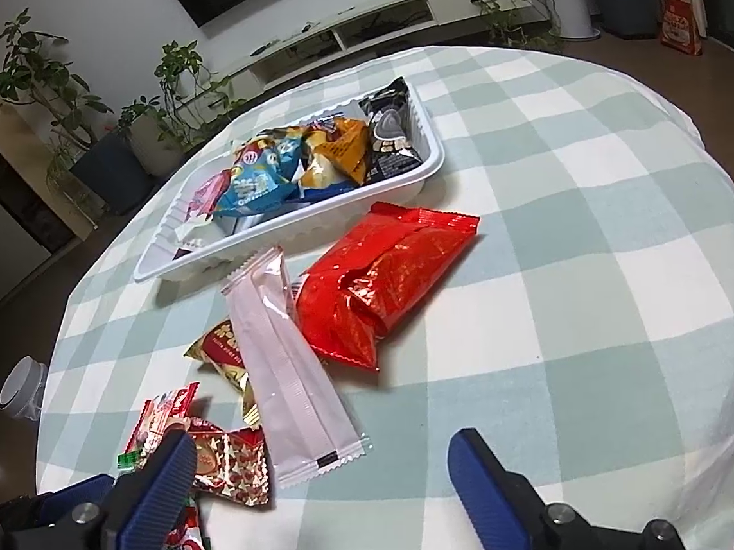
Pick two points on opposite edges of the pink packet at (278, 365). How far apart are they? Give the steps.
Real size: about 10.8 cm
Opposite edges: (239, 269), (323, 472)
Size in the image = sqrt((323 - 239)^2 + (472 - 269)^2) = 220 px
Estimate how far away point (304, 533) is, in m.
0.152
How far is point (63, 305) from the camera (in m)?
2.122
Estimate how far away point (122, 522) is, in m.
0.070
